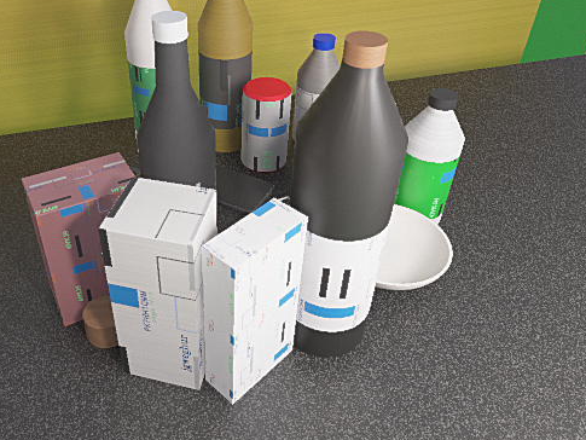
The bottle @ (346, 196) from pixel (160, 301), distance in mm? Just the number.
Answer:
174
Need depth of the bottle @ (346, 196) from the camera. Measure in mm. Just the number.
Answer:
444
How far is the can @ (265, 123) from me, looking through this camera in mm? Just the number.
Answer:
750
